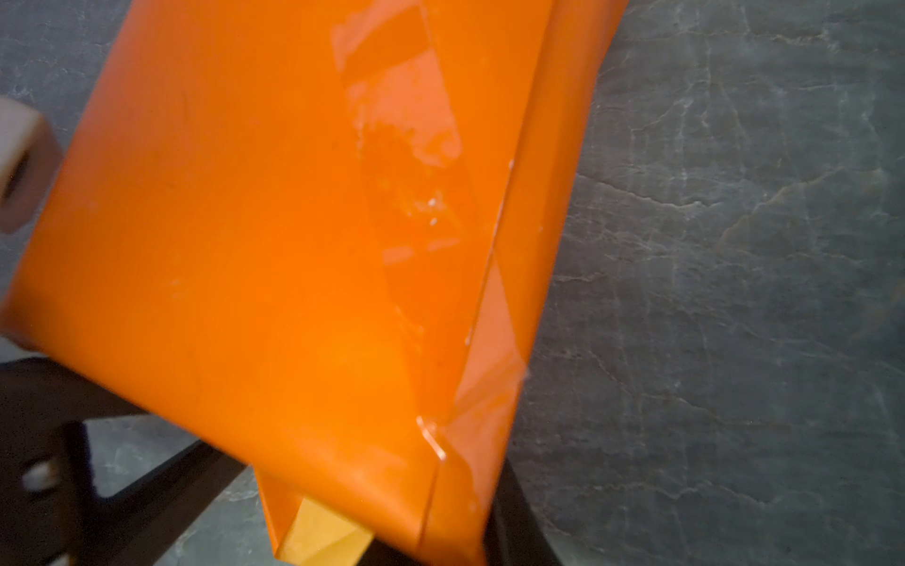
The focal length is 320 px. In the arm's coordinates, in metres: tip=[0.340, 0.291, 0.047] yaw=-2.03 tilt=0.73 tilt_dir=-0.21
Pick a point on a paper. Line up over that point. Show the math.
Paper: pixel (441, 514)
Going straight down, the gripper lands at: (473, 428)
Offset right in the picture ≈ 0.007 m, after correcting for the viewing angle (in raw pixels, the point is left of the landing spot)
Offset up in the picture ≈ 0.000 m
Picture right, in the arm's axes = (cos(yaw), sin(yaw)) = (cos(-2.03), sin(-2.03)) = (-0.443, -0.896)
Picture up, in the arm's axes = (-sin(yaw), cos(yaw)) = (0.896, -0.443)
Move = offset right × picture right + offset up × picture up = 0.007 × (-0.443, -0.896) + 0.000 × (0.896, -0.443) = (-0.003, -0.006) m
Goal = tip + move = (0.340, 0.291) + (-0.003, -0.006) = (0.337, 0.285) m
Distance to move = √((-0.003)² + (-0.006)²) = 0.007 m
Lined up already (within 0.02 m)? 0.007 < 0.02, so yes
